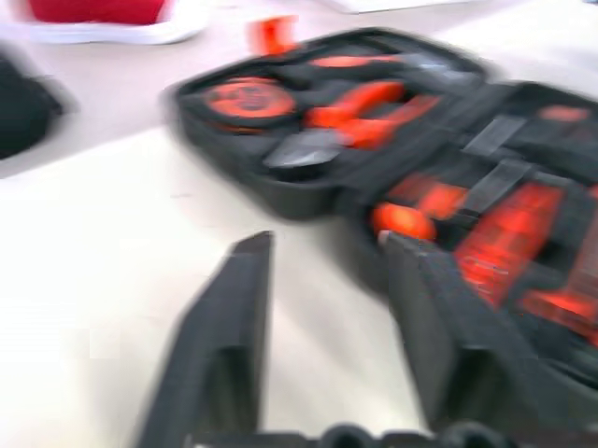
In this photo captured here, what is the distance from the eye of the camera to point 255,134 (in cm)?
22.1

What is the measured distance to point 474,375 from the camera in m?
0.075

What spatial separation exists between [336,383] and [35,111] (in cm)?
23.5

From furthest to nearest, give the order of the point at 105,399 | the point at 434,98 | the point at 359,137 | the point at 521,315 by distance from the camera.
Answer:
the point at 434,98 > the point at 359,137 > the point at 521,315 > the point at 105,399

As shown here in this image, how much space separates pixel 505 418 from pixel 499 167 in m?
0.179

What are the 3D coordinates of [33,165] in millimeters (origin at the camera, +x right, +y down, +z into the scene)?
(-164, -37, 227)

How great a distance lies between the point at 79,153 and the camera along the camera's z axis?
236 millimetres

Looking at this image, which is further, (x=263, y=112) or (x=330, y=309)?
(x=263, y=112)

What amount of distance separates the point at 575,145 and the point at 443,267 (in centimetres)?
21.9

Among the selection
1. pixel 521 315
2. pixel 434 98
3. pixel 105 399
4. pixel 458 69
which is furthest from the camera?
pixel 458 69

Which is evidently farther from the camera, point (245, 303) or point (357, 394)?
point (357, 394)

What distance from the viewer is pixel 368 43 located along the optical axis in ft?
1.123

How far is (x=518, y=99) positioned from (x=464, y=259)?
0.190 meters

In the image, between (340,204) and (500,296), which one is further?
(340,204)

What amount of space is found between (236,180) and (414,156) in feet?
0.335

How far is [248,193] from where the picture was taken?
0.215 meters

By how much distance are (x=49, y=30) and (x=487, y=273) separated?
431mm

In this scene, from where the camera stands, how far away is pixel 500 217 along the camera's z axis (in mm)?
186

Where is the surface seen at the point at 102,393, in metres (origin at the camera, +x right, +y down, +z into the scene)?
(-0.069, 0.059, 0.130)

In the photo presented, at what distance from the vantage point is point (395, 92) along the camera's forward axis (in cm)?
27.5

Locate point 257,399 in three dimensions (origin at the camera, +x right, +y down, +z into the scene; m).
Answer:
(-0.009, 0.037, 0.079)

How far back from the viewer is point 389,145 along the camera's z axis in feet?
0.705

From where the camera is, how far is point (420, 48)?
0.340m
